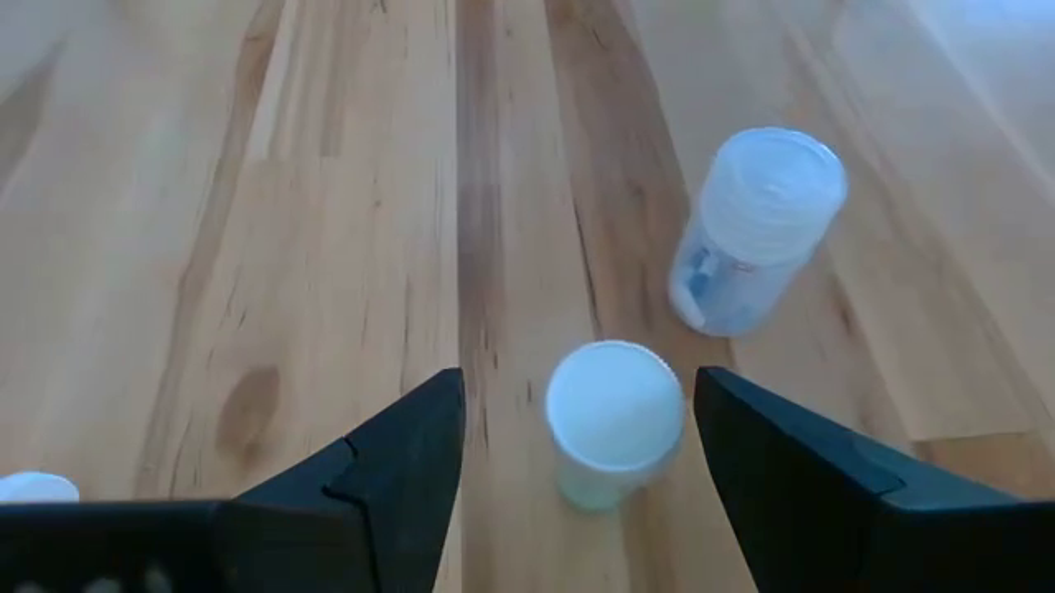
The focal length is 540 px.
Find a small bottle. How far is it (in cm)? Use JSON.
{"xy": [770, 198], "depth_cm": 12.9}
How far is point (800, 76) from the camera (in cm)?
23.4
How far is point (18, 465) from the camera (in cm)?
15.5
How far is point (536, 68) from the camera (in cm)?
24.0
